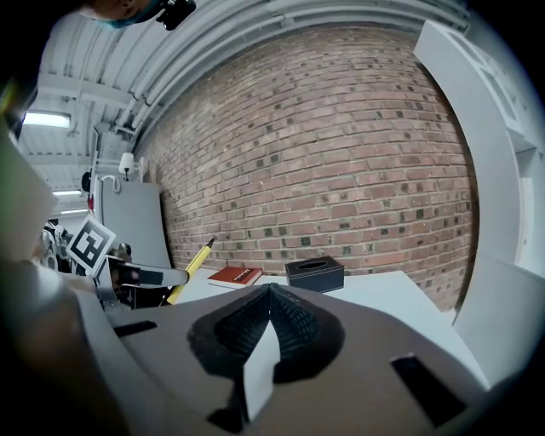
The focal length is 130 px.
pixel (306, 257) depth estimate (metres) = 0.570
the knife at pixel (192, 270) depth estimate (metres) = 0.194
pixel (337, 272) depth estimate (metres) = 0.405
pixel (328, 248) depth estimate (metres) = 0.530
pixel (192, 147) depth estimate (metres) = 0.789
